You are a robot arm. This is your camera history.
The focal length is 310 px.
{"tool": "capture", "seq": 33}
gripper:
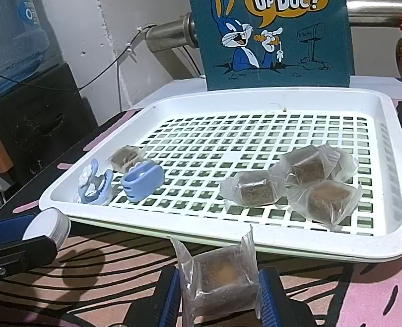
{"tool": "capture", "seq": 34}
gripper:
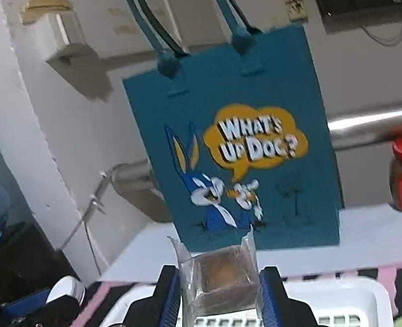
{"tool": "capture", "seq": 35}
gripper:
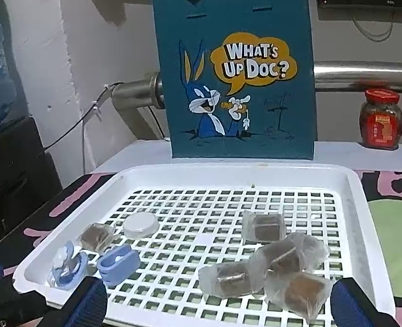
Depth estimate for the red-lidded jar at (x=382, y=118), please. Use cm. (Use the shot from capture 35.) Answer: Looking through the camera, the red-lidded jar at (x=382, y=118) is about 45.0 cm away.
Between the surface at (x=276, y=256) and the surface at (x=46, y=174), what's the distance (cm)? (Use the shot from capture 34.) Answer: Measured in 3D, the distance from the surface at (x=276, y=256) to the surface at (x=46, y=174) is 42.8 cm.
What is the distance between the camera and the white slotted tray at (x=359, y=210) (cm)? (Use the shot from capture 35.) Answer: The depth of the white slotted tray at (x=359, y=210) is 25.4 cm.
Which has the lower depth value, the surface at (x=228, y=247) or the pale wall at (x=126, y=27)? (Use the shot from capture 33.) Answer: Between the pale wall at (x=126, y=27) and the surface at (x=228, y=247), the nearer to the camera turns out to be the surface at (x=228, y=247).
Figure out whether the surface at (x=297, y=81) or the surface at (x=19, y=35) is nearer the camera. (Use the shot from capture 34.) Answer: Looking at the surface at (x=19, y=35) and the surface at (x=297, y=81), what sits nearer the lens is the surface at (x=297, y=81).
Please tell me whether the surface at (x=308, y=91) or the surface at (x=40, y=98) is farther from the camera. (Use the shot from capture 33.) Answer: Of the surface at (x=308, y=91) and the surface at (x=40, y=98), the one farther from the camera is the surface at (x=40, y=98).
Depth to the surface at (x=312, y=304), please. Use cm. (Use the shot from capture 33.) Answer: Seen from the camera, the surface at (x=312, y=304) lies at a depth of 15.1 cm.
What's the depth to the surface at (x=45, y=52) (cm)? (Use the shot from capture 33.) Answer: The camera's distance to the surface at (x=45, y=52) comes out to 53.6 cm.
